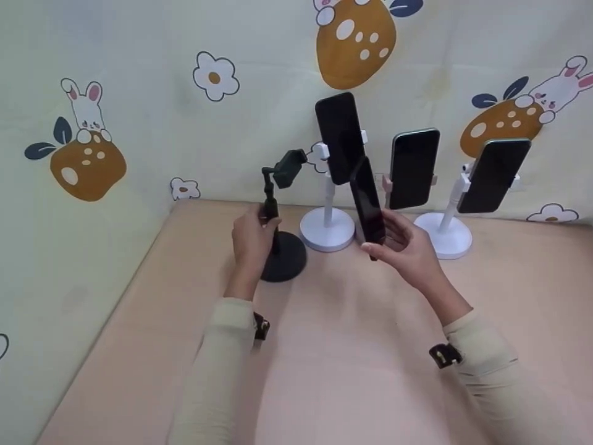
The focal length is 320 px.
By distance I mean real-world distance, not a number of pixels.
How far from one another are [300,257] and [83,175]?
42.7 cm

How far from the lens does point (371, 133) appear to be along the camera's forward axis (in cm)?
56.6

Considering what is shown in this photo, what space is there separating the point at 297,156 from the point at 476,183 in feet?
0.970

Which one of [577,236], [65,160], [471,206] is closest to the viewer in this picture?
[65,160]

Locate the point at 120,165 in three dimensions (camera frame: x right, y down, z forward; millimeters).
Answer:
(-327, -106, 598)

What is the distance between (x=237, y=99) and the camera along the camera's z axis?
0.608m

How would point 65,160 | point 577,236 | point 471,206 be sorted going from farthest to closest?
point 577,236 > point 471,206 > point 65,160

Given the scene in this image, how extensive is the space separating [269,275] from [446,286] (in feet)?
1.157

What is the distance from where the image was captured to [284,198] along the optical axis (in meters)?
0.814

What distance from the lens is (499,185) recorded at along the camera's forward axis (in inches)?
20.78

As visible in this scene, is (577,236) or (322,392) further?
(577,236)

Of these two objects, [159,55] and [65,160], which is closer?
[65,160]

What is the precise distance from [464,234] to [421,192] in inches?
9.06

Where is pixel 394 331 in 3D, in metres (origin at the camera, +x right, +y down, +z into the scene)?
(0.175, 0.194, 0.581)

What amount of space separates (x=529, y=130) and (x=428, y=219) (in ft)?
0.848

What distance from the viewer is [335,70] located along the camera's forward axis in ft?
1.691

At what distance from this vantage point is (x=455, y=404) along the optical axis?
489mm

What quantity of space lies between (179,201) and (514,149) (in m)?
0.733

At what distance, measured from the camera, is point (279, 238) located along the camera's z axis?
725 millimetres

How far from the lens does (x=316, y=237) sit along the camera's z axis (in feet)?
2.355

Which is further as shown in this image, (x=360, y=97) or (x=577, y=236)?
(x=577, y=236)

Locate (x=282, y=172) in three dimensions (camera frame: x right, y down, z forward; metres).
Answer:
(-0.021, -0.075, 0.489)

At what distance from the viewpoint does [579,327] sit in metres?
0.564
